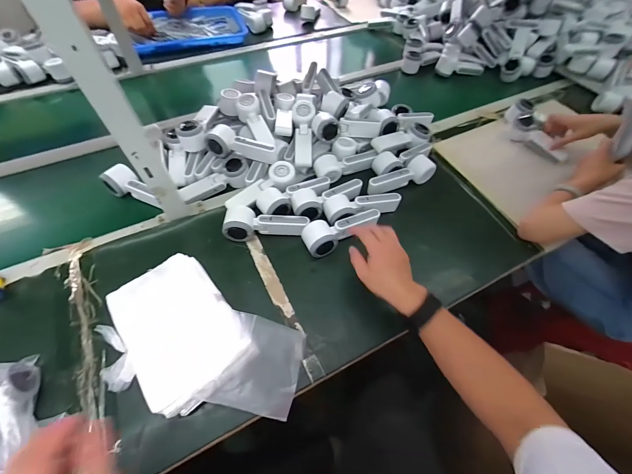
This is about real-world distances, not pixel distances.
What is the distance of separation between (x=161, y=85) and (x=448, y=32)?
1.08 m

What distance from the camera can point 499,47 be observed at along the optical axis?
92.7 cm

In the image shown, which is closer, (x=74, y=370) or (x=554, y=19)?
(x=74, y=370)

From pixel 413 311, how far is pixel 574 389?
0.79 m

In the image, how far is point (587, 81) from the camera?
0.91 metres

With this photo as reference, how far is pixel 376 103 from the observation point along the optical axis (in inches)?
30.04

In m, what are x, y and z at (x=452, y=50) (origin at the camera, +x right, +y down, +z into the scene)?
(0.454, -0.619, 0.946)

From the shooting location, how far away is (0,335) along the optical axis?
476 millimetres

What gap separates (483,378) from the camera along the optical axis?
14.33 inches

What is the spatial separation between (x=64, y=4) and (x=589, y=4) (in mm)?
1379

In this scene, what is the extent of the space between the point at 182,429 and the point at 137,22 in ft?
4.14

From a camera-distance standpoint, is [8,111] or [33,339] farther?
[8,111]

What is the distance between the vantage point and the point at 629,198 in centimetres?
47.4

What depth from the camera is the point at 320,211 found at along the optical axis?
0.60 meters

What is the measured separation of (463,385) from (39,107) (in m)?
2.15

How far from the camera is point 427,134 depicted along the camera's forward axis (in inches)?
28.00

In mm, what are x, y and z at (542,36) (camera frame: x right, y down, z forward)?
(739, -656, 929)

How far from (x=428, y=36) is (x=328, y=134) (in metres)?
0.78

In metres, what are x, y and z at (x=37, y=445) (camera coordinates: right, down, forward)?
(-0.248, 0.186, 0.253)

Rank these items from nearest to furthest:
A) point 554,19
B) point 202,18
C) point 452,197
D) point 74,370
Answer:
1. point 74,370
2. point 452,197
3. point 554,19
4. point 202,18

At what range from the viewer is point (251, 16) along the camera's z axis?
3.673 ft

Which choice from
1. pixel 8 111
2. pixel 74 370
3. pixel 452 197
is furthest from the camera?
pixel 8 111

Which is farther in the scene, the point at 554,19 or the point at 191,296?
the point at 554,19
